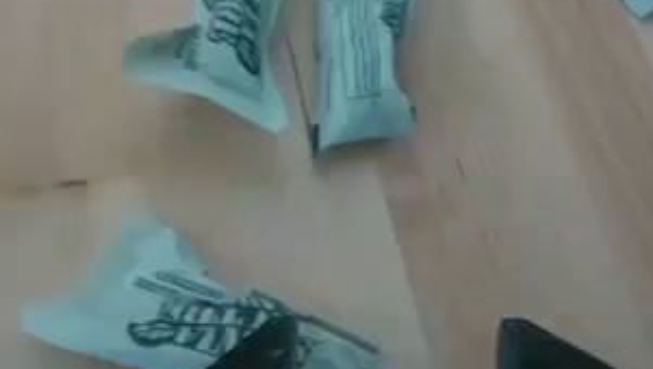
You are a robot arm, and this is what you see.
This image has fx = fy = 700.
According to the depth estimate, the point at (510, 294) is 5.3 inches from the camera.
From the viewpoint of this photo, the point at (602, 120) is 6.1 inches away.
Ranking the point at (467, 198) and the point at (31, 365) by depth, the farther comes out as the point at (467, 198).
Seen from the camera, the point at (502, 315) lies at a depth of 5.2 inches.
